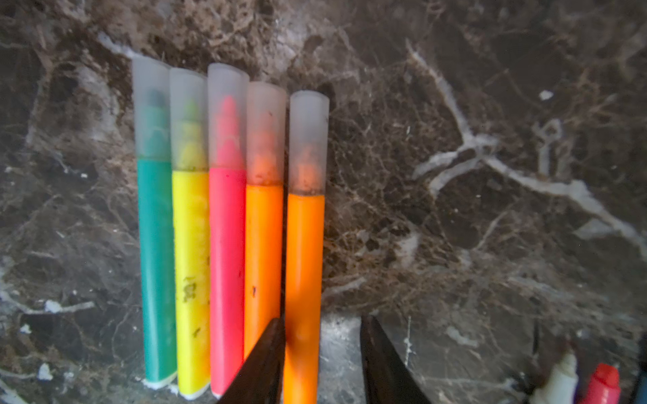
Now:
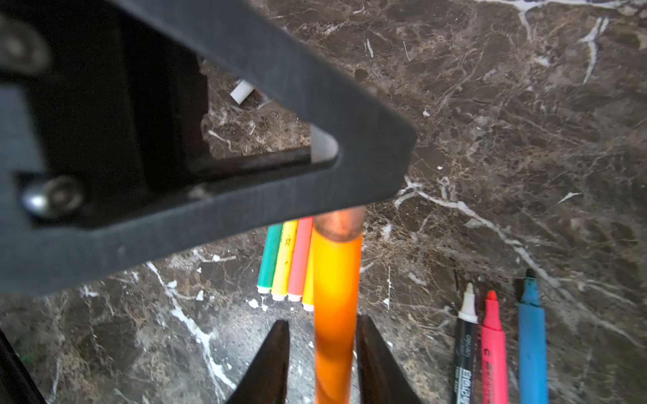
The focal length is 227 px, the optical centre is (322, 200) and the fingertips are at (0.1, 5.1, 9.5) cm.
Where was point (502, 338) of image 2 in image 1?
out of view
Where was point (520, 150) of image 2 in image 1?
out of view
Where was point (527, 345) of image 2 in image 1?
out of view
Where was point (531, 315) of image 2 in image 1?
out of view
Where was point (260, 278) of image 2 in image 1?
[149, 357]
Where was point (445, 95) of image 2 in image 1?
out of view
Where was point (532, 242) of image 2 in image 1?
out of view
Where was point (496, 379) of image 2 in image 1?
out of view
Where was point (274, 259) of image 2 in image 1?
[169, 323]
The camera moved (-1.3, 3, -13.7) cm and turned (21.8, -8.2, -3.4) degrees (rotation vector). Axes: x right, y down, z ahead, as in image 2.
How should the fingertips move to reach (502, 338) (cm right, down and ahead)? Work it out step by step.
Same point in image 1: out of view, so can't triangulate
Estimated depth ≈ 16.8 cm
Right of the camera ≈ 13.4 cm
Down from the camera ≈ 9.5 cm
From the fingertips = (right, down, depth) - fingertips = (13.4, 9.5, 16.8) - (0.1, 5.1, 9.5) = (13.3, 4.4, 7.3) cm
Between the fingers? no
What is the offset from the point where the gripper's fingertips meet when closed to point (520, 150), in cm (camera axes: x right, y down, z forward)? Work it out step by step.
Same point in image 1: out of view, so can't triangulate
Estimated depth ≈ 20.7 cm
Right of the camera ≈ 18.1 cm
Down from the camera ≈ -4.3 cm
From the fingertips = (right, down, depth) - fingertips = (18.1, -4.3, 20.7) - (0.1, 5.1, 9.5) = (18.0, -9.4, 11.2) cm
Between the fingers? no
